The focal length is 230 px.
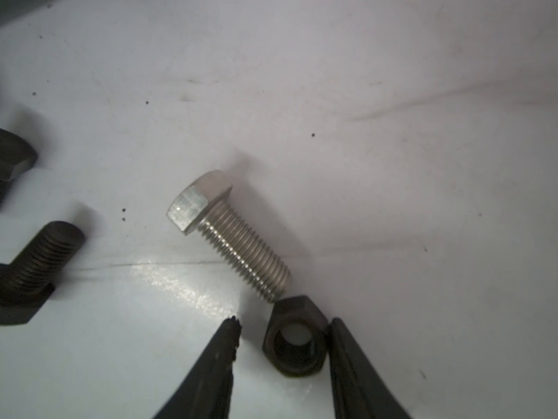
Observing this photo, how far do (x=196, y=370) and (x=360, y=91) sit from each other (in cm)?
10.4

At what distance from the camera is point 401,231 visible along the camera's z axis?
0.09m

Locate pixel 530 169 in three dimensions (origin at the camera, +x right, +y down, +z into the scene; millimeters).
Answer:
(92, -14, 85)

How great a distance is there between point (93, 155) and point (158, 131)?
0.03 metres

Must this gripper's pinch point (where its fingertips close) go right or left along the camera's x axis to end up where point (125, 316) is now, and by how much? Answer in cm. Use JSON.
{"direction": "left", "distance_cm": 7.0}

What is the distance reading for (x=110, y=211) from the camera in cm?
10.7

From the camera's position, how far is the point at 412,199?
0.09 meters

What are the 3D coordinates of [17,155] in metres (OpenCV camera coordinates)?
(-0.113, -0.022, 0.100)

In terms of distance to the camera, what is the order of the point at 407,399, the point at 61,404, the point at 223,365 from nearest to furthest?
the point at 223,365 < the point at 407,399 < the point at 61,404

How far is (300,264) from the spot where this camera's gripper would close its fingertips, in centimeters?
2.7

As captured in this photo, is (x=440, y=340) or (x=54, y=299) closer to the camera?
(x=440, y=340)

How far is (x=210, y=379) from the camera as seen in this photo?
67 millimetres

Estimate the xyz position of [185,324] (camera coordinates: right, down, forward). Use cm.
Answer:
(-4.2, 4.8, 10.8)

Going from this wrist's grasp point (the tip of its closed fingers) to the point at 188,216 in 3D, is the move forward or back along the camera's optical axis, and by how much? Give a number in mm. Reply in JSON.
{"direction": "back", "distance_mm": 17}

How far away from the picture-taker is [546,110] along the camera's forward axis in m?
0.08

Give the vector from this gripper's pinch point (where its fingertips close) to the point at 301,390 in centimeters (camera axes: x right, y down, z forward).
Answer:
(1.1, 2.6, 0.7)

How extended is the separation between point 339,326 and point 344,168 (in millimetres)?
56

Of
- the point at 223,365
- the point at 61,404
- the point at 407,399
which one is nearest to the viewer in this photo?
the point at 223,365

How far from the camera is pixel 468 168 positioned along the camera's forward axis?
0.09 meters

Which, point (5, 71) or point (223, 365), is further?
point (5, 71)

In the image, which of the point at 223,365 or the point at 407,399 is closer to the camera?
the point at 223,365

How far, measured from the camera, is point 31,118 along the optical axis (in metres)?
0.11

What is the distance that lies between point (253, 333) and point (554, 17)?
160 millimetres

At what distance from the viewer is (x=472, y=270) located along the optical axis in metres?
0.09

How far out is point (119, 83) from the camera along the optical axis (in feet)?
0.33

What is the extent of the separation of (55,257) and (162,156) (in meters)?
0.06

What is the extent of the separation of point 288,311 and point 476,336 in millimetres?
73
